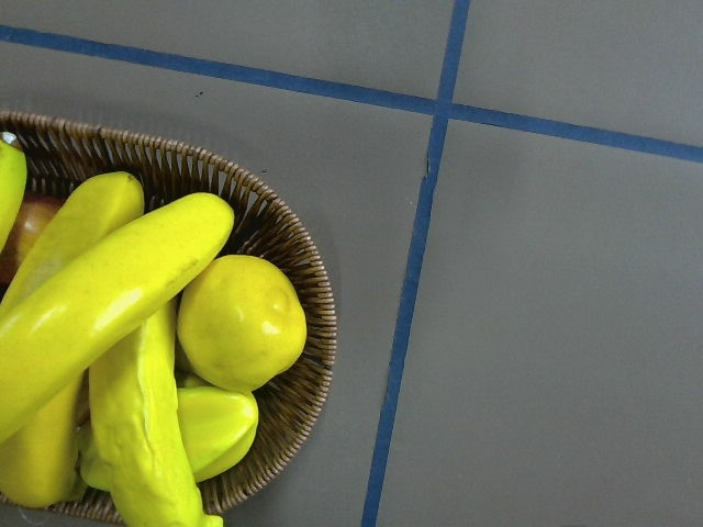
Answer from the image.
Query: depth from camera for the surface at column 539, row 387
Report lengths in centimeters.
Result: 34.8 centimetres
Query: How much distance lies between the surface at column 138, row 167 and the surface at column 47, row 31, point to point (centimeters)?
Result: 11.7 centimetres
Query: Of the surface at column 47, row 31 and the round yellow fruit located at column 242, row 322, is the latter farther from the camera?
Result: nope
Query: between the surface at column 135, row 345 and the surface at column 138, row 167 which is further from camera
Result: the surface at column 138, row 167
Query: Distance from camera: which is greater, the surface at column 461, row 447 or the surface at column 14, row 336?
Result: the surface at column 461, row 447
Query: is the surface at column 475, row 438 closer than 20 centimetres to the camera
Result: nope
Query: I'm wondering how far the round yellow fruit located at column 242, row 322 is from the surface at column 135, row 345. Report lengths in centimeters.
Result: 5.3 centimetres
